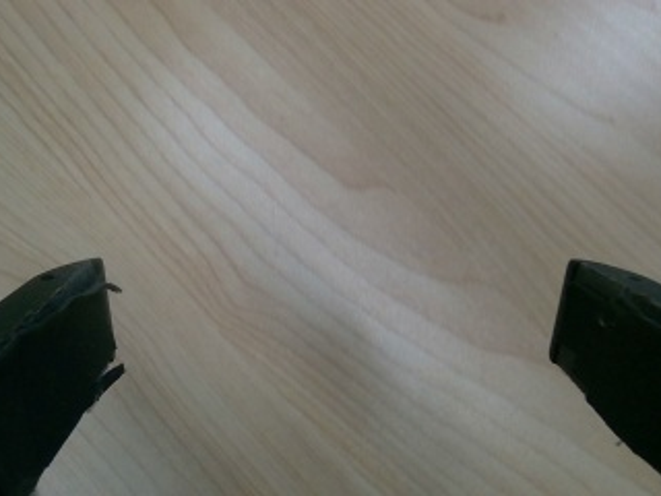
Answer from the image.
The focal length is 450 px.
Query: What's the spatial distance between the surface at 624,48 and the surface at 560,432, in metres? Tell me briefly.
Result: About 0.173 m.
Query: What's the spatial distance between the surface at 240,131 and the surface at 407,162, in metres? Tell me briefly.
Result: About 0.067 m.
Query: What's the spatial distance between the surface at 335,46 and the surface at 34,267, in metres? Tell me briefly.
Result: About 0.144 m.
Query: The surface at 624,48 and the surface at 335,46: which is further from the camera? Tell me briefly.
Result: The surface at 624,48 is the farther one.
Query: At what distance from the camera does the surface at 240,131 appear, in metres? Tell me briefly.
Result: I'd say 0.171 m.
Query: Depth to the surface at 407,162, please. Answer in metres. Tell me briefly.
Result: Estimated at 0.183 m.
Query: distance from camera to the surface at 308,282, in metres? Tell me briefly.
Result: 0.166 m, roughly.
